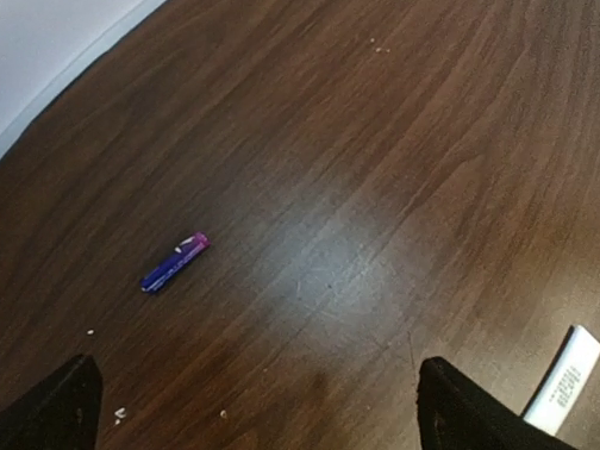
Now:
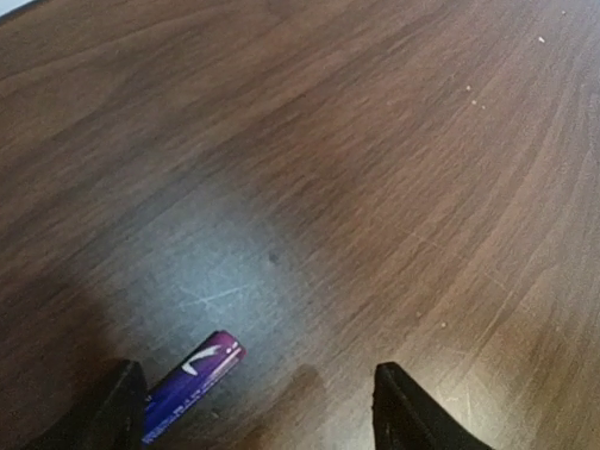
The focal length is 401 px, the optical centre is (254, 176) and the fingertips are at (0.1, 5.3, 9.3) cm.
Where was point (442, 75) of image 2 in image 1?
[346, 38]
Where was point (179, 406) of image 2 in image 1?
[170, 269]
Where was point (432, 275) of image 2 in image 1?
[343, 180]
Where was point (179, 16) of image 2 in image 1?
[155, 63]
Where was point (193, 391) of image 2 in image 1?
[178, 261]
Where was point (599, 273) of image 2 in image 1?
[544, 155]
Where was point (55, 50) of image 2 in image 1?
[91, 106]
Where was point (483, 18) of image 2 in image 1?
out of view
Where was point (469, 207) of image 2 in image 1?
[374, 127]
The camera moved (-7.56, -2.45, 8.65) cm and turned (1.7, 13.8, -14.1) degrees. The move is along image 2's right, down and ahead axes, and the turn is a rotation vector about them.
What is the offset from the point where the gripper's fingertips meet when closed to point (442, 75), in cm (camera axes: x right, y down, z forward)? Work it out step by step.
In image 1: (346, 38)
Lens distortion: large, but it mostly cancels out here
Without the rotation = (346, 38) rotated by (-1.7, -13.8, 14.1) degrees = (276, 69)
Parallax in x = 276 - 442 = -166 px
Pixels from centre = 276 - 254 = 22 px
Depth = (focal length × move right - pixels from centre × move ahead) / parallax = (401 × (-7.56) - 22 × 8.65) / (-166) = (-3031.56 - 190.3) / (-166) = -3221.86 / (-166) = 19.4 cm
Right of the camera ≈ 10.0 cm
Down from the camera ≈ -5.4 cm
From the fingertips = (right, down, depth) - fingertips = (10.0, -5.4, 19.4) - (0.1, 5.3, 9.3) = (9.9, -10.7, 10.1) cm
Is that point where the fingertips would close? no
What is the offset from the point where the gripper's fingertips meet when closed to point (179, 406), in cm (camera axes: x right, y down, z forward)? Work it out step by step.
In image 1: (170, 269)
Lens distortion: too large to triangulate
Depth by eye ≈ 9.7 cm
Right of the camera ≈ -2.1 cm
Down from the camera ≈ 6.3 cm
From the fingertips = (right, down, depth) - fingertips = (-2.1, 6.3, 9.7) - (0.1, 5.3, 9.3) = (-2.2, 1.0, 0.4) cm
Is that point where the fingertips would close? maybe
